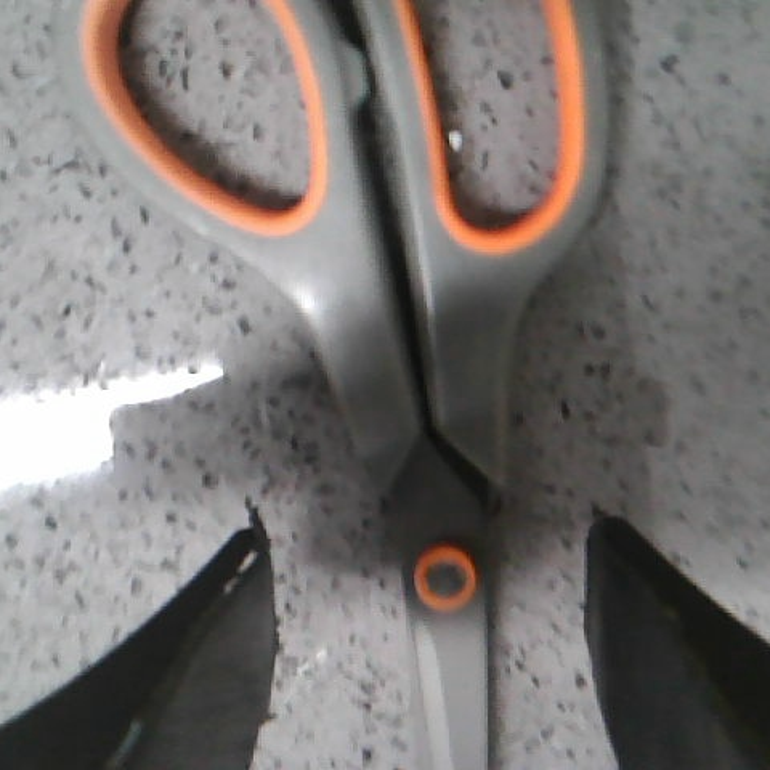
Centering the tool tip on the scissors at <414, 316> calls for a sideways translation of 3 millimetres left.
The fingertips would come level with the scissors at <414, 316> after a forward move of 19 millimetres.
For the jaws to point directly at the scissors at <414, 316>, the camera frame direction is up.
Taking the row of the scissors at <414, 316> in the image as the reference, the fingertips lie below it.
